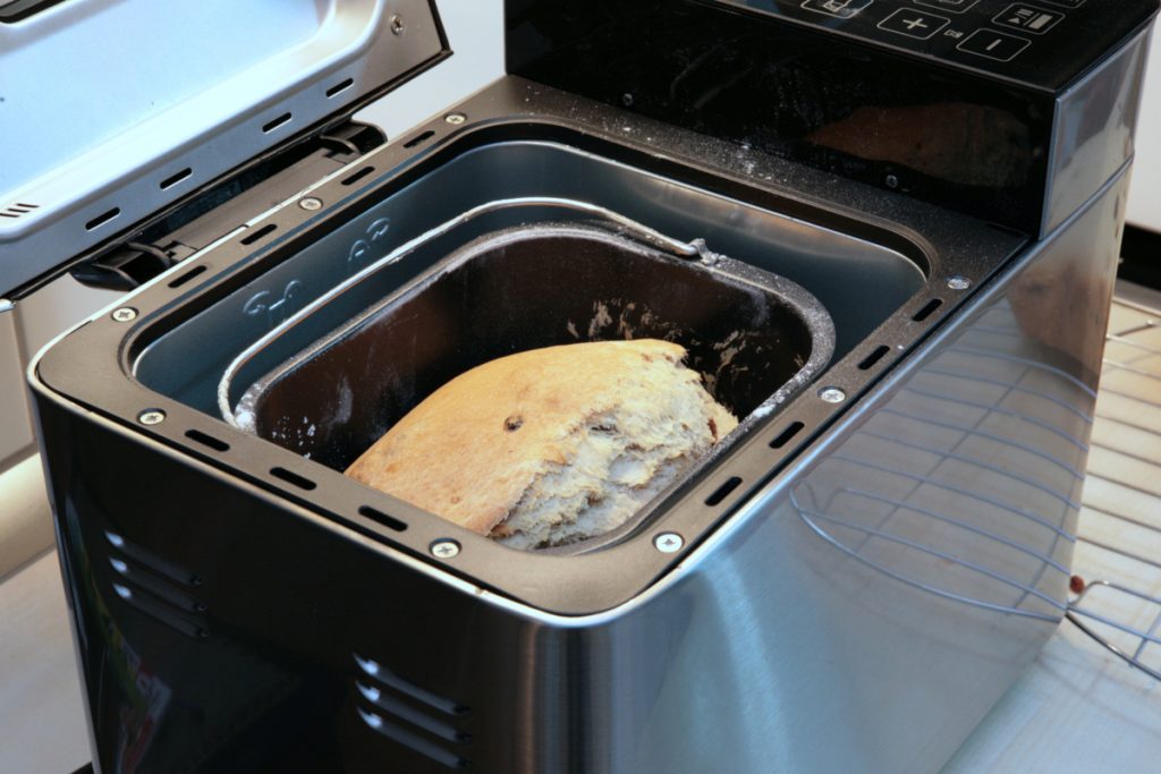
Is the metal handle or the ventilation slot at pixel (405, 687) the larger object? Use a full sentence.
Between the ventilation slot at pixel (405, 687) and the metal handle, the physically larger object is the metal handle.
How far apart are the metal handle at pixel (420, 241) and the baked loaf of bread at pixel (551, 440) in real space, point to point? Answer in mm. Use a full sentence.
Measured point to point, the metal handle at pixel (420, 241) and the baked loaf of bread at pixel (551, 440) are 120 millimetres apart.
